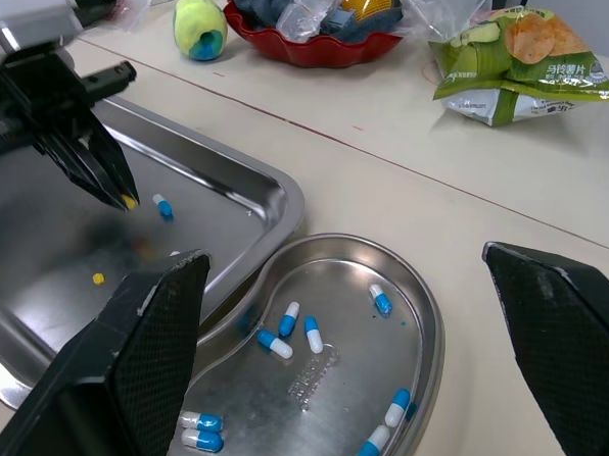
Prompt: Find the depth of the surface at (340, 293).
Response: 25.0 cm

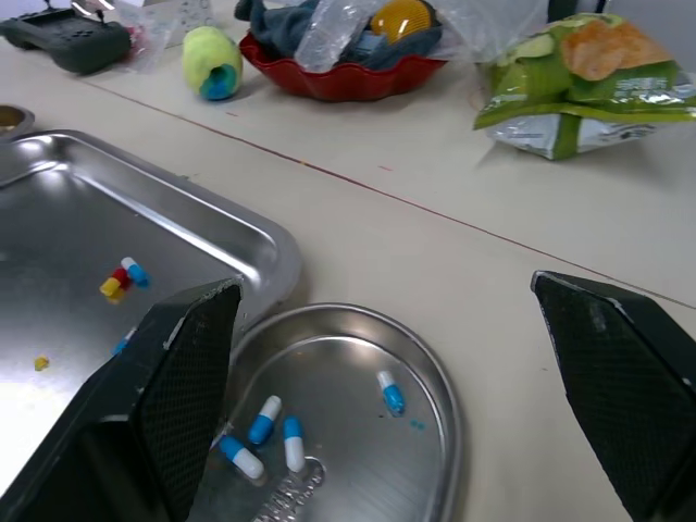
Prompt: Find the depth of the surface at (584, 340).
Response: 8.1 cm

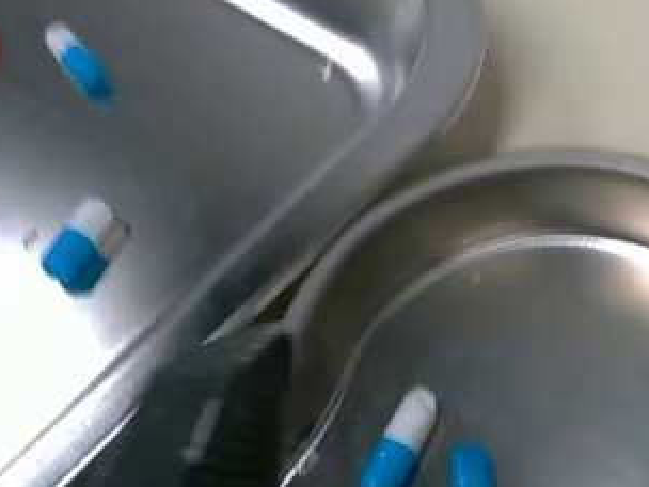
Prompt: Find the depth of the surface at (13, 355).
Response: 18.1 cm

